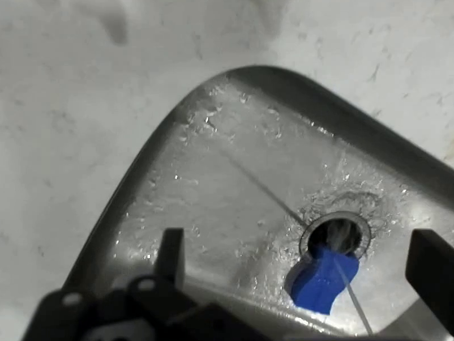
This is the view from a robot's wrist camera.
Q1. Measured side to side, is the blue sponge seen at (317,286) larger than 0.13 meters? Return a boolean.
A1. False

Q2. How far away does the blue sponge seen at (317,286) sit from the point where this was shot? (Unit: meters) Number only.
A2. 0.683

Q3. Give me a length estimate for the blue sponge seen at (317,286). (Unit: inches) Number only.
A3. 4.4

